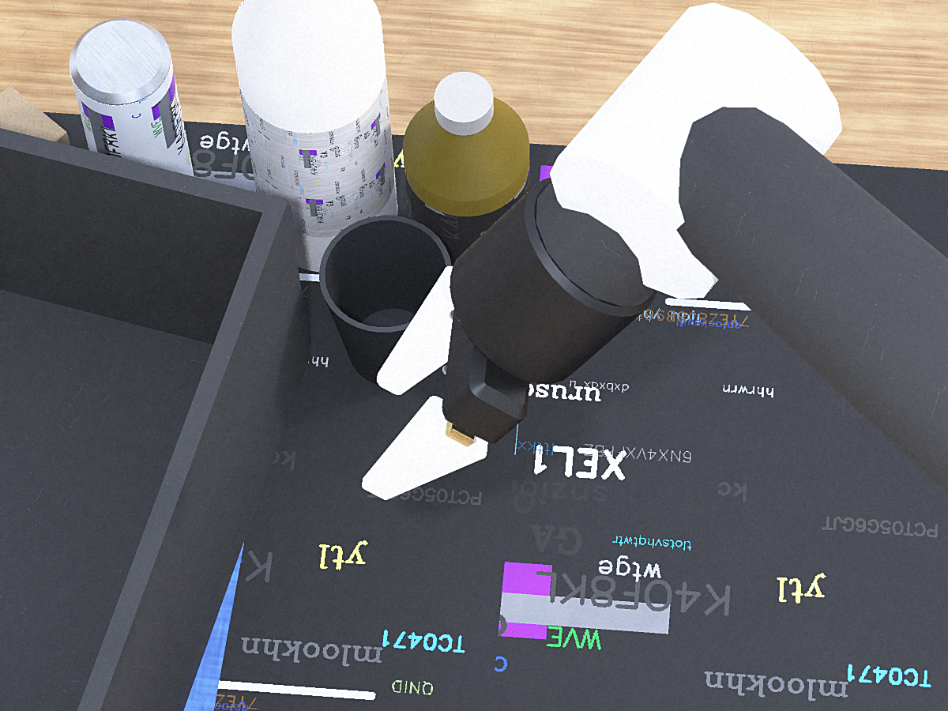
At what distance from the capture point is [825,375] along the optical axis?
50.59 inches

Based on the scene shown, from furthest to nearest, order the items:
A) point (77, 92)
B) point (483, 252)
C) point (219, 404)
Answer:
point (77, 92) → point (219, 404) → point (483, 252)

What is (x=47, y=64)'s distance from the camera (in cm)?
272.7

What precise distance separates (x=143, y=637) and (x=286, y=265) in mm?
217

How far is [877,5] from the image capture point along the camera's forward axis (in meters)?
2.734

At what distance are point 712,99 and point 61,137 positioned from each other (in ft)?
1.821

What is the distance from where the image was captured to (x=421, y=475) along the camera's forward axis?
1.518 metres

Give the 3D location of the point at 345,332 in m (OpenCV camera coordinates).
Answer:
(-0.067, -0.012, 1.769)

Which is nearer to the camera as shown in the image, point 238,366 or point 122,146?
point 238,366

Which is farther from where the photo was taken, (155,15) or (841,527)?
(155,15)

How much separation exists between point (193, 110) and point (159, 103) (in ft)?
3.062

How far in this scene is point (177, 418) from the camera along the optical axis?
5.960 feet

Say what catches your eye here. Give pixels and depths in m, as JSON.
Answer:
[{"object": "can", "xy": [129, 95], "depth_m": 1.757}]

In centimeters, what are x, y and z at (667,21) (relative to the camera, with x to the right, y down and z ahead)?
(15.6, -26.9, 273.1)

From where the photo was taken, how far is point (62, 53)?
273.1 centimetres

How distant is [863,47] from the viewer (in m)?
2.716

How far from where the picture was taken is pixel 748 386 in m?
1.820

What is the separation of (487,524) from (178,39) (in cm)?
103.7
